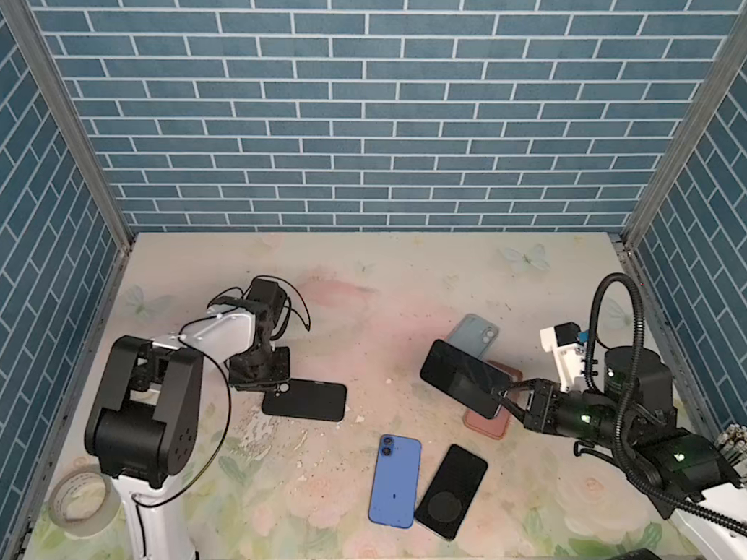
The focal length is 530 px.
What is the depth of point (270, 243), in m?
1.229
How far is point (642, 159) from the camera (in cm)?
111.9
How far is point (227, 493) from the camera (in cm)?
86.9
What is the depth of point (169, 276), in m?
1.162
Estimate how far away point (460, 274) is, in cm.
117.0
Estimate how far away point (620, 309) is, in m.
1.118
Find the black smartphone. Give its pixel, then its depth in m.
(455, 483), 0.868 m
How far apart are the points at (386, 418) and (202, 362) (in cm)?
48.1
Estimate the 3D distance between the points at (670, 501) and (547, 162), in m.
0.754
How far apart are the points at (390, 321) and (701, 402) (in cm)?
62.1
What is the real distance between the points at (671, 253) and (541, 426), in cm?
70.0
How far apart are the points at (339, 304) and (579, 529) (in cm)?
58.8
